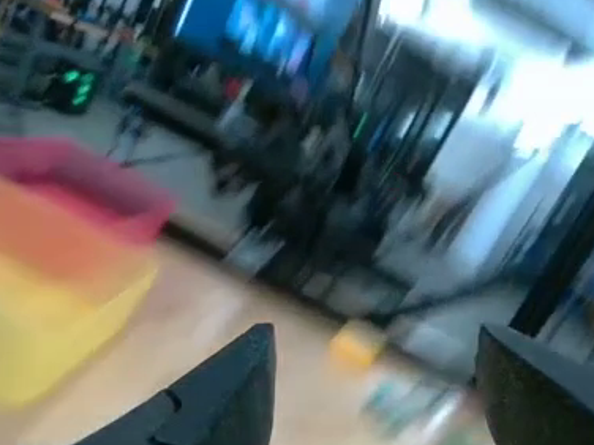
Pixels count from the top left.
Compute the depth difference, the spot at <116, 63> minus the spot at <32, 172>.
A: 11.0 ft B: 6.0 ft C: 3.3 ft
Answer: A
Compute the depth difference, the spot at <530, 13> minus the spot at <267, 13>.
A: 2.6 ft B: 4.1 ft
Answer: B
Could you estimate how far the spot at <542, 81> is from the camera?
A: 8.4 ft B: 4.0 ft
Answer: A
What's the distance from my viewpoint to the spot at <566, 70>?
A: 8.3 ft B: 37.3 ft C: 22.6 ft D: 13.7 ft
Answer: A
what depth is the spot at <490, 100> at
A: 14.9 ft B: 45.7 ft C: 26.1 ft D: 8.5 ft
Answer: D
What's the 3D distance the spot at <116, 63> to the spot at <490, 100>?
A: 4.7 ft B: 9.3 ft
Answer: B
